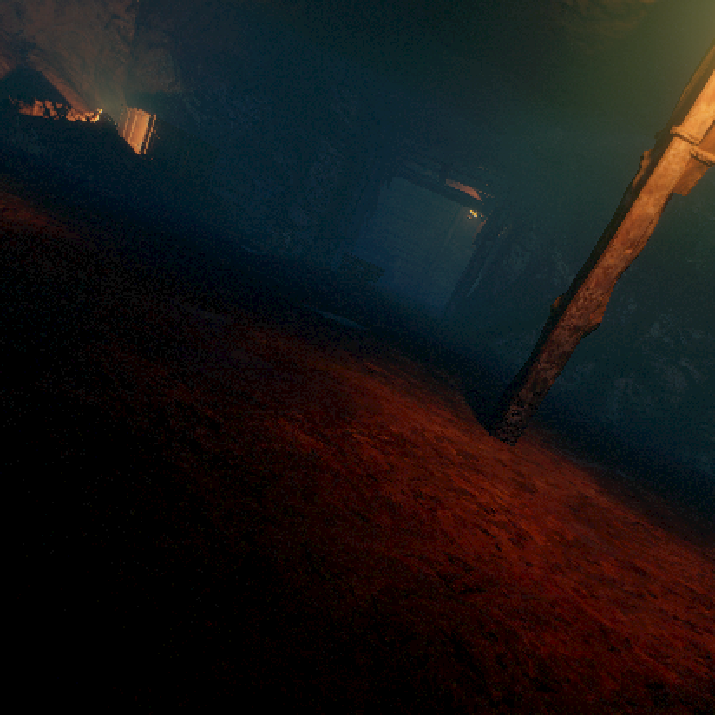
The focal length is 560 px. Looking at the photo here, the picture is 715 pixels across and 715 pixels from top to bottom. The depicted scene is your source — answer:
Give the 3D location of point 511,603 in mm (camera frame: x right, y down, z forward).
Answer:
(653, 1072, 2392)

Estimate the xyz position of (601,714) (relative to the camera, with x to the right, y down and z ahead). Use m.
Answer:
(0.83, 1.24, 1.90)

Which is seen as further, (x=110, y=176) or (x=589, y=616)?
(x=110, y=176)

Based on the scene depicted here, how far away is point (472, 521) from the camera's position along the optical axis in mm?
3140

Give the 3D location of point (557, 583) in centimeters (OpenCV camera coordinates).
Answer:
(101, 117, 288)

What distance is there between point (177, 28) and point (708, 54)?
1450 centimetres

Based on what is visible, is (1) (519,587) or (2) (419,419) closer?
(1) (519,587)

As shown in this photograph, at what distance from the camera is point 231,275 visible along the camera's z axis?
8.37 metres

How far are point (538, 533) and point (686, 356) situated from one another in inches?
431

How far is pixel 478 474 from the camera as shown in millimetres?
4012

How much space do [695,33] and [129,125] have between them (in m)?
12.0

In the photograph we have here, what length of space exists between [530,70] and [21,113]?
33.3 ft

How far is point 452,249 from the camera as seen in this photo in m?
26.5

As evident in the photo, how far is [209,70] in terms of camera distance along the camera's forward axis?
1696 cm

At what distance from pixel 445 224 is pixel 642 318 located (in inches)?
537

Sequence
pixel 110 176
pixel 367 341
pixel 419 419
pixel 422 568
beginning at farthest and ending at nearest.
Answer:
pixel 110 176 → pixel 367 341 → pixel 419 419 → pixel 422 568

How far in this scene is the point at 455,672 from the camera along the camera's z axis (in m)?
1.73

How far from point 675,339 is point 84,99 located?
15412 mm

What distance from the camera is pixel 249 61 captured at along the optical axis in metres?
16.5

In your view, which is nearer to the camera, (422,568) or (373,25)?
(422,568)

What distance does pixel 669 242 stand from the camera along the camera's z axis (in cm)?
1196

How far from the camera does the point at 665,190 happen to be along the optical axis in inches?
209

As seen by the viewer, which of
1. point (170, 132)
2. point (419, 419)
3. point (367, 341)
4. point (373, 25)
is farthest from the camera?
point (170, 132)
